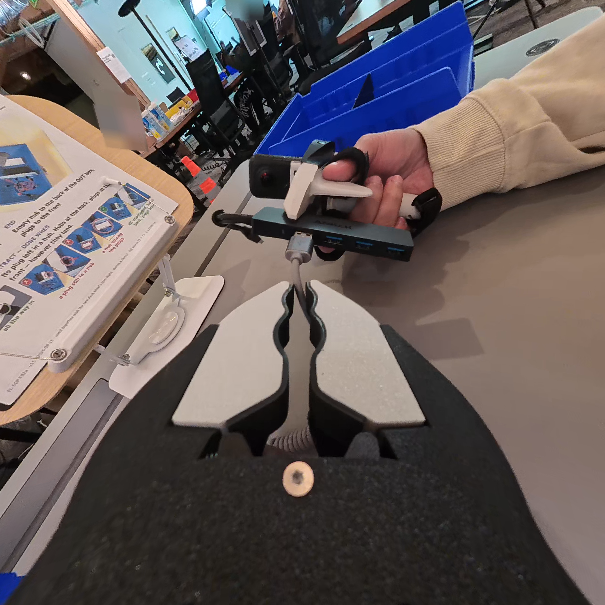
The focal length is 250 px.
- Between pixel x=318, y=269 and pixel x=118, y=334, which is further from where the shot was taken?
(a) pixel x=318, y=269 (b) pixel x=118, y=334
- b
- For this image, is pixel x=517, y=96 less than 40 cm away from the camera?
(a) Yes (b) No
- a
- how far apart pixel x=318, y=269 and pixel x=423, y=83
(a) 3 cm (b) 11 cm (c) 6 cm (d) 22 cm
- d
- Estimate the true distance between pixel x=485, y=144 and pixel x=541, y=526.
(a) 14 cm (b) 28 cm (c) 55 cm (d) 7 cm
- b
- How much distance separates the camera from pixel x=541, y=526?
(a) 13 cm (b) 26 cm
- a
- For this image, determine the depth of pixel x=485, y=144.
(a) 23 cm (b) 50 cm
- a
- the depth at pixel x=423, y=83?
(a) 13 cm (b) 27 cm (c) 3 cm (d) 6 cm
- b
